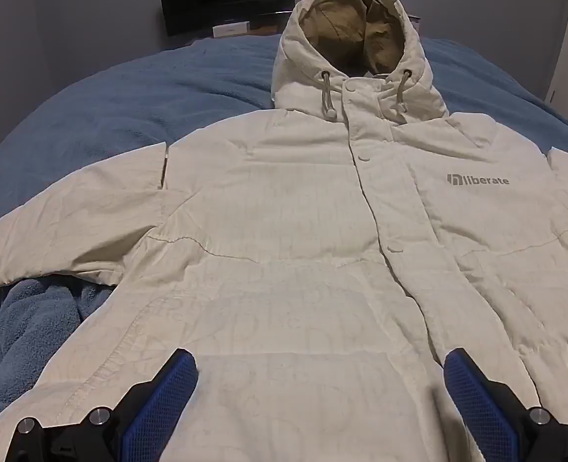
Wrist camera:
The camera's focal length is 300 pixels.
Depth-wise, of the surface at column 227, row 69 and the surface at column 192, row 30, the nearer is the surface at column 227, row 69.
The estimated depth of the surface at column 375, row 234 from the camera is twenty-eight centimetres.
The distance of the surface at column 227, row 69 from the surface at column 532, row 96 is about seventy-two centimetres.
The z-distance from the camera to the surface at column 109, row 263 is twenty-seven centimetres.
